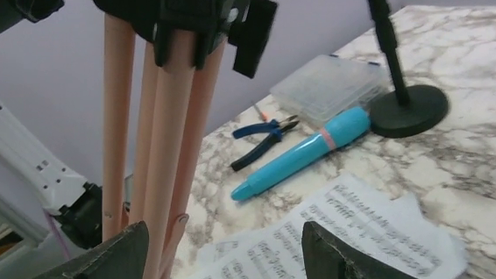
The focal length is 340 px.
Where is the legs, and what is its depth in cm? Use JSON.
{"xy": [159, 138], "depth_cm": 19.3}
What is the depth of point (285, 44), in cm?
79.2
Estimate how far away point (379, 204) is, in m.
0.406
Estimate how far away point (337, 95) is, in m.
0.556
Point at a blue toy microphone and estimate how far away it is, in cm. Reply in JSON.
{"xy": [304, 153], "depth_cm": 51.5}
